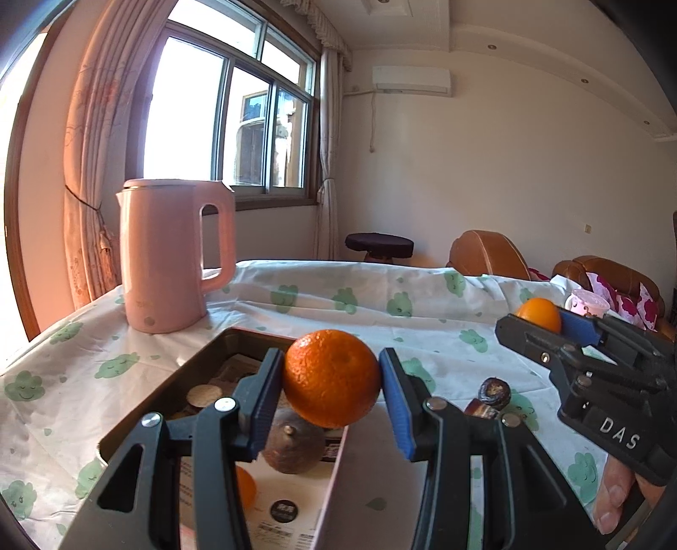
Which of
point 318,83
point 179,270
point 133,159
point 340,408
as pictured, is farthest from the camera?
point 318,83

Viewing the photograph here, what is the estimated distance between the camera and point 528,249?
2.022 m

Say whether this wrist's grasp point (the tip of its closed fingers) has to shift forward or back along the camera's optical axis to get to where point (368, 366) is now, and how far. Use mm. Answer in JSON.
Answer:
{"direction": "back", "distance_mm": 24}

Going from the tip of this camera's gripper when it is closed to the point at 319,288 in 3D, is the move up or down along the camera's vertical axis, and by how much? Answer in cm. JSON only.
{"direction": "up", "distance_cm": 3.7}

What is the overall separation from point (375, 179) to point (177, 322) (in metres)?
2.464

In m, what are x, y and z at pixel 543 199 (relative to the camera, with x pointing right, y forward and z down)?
(2.118, 1.801, -0.901)

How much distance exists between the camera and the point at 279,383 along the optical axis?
0.103m

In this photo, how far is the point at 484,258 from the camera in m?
1.269

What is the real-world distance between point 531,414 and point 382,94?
2868 millimetres

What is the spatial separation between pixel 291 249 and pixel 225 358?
1.900m

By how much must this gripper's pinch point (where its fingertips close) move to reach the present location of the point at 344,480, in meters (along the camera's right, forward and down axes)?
(0.010, 0.021, 0.105)

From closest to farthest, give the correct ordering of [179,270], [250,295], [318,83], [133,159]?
[179,270], [250,295], [133,159], [318,83]

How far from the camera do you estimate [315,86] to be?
1903 millimetres

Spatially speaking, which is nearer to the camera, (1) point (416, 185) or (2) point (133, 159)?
(2) point (133, 159)

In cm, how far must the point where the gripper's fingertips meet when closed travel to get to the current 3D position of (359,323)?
25.1

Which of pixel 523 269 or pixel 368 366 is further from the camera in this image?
pixel 523 269

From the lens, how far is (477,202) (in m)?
2.103

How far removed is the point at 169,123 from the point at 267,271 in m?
1.135

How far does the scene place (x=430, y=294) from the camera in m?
0.429

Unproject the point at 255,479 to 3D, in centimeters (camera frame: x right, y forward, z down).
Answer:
(-5.5, 14.4, 13.7)

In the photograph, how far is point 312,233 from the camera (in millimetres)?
2386

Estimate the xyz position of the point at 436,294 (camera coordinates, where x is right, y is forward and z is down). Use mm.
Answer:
(185, 429, 8)

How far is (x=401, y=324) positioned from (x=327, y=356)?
0.298 meters

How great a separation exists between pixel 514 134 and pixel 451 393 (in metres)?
2.775

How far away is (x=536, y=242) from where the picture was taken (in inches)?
77.23

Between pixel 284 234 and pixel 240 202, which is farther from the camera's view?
pixel 284 234

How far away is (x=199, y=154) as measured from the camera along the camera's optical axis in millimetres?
1150
